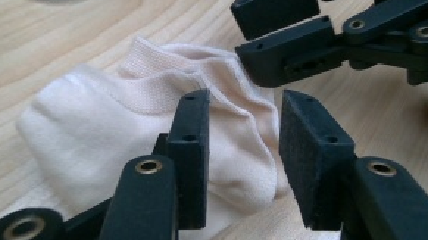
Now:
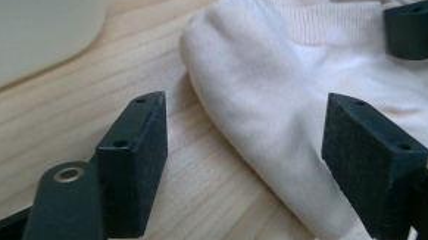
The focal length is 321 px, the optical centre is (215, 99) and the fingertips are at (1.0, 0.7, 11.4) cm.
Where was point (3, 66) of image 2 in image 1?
out of view
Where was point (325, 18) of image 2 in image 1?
[165, 87]
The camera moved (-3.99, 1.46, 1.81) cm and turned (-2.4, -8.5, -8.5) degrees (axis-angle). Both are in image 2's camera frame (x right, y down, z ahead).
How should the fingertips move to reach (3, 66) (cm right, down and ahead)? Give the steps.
Same point in image 1: out of view, so can't triangulate
Depth by eye ≈ 10.3 cm
Right of the camera = (x − centre x) × depth ÷ focal length = (3 − 215) × 10.3 ÷ 321 = -6.8 cm
Down from the camera = (y − centre y) × depth ÷ focal length = (66 − 99) × 10.3 ÷ 321 = -1.1 cm
From the fingertips = (right, down, depth) − fingertips = (-6.8, -1.1, 10.3) − (1.0, 0.7, 11.4) = (-7.8, -1.8, -1.1) cm
Between the fingers? no
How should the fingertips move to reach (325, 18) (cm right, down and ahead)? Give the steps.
Same point in image 1: (165, 87)
Lens distortion: small
Without the rotation = (165, 87) rotated by (2.4, 8.5, 8.5) degrees = (216, 70)
Shift in x = 216 − 325 = -109 px
Pixels from centre = 216 − 215 = 1 px
Depth = (focal length × move right − pixels from centre × move ahead) ÷ shift = (321 × (-3.99) − 1 × 1.81) ÷ (-109) = (-1280.79 − 1.81) ÷ (-109) = -1282.6 ÷ (-109) = 11.8 cm
Right of the camera = (x − centre x) × depth ÷ focal length = (325 − 215) × 11.8 ÷ 321 = 4.0 cm
Down from the camera = (y − centre y) × depth ÷ focal length = (18 − 99) × 11.8 ÷ 321 = -3.0 cm
From the fingertips = (right, down, depth) − fingertips = (4.0, -3.0, 11.8) − (1.0, 0.7, 11.4) = (3.0, -3.7, 0.4) cm
Between the fingers? no
